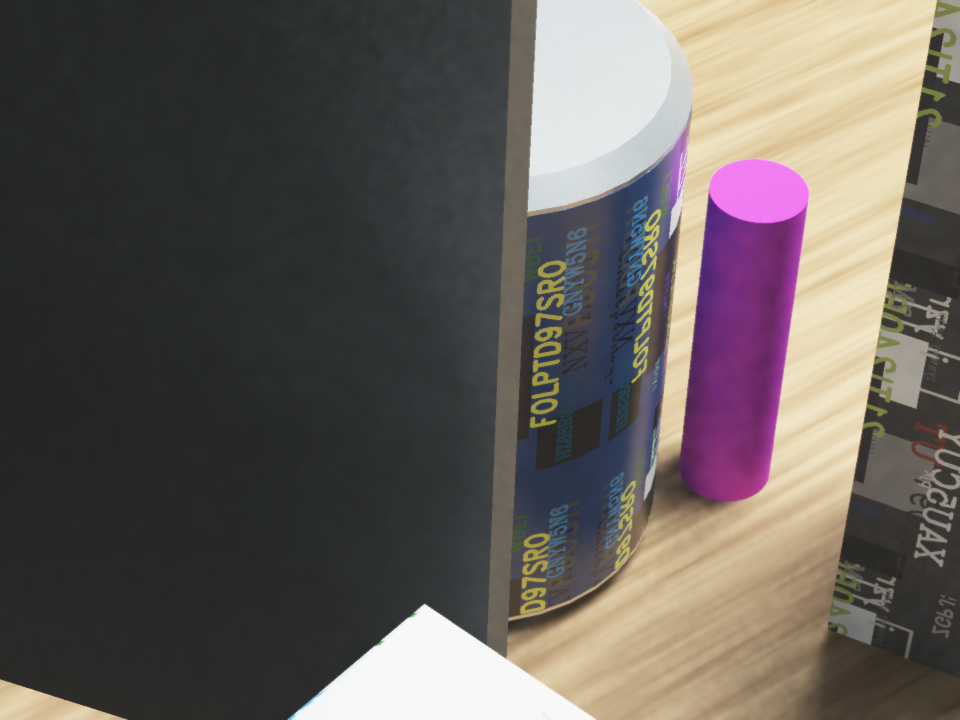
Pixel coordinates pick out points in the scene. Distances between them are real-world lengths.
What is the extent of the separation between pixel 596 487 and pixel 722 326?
0.135ft

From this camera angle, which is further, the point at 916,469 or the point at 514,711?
the point at 916,469

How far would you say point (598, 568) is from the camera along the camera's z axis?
50.2cm

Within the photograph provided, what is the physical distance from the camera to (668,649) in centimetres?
50.0

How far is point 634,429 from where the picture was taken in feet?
1.59

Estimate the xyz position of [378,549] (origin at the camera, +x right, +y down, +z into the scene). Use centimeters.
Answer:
(-1.2, 2.2, 30.9)

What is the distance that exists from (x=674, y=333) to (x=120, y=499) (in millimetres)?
261

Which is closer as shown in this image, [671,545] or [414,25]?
[414,25]

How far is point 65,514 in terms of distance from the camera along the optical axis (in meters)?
0.33

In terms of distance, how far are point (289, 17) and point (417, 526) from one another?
7.0 cm

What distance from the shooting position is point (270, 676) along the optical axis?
33.3 centimetres

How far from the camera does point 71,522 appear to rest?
0.33m

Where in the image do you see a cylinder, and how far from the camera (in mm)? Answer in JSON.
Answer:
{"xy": [742, 327], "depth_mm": 496}

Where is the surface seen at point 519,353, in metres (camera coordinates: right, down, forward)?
(0.004, -0.001, 0.290)

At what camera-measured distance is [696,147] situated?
613 mm

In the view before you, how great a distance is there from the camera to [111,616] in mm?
337

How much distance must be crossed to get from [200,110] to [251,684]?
3.64 inches

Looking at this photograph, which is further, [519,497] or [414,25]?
[519,497]
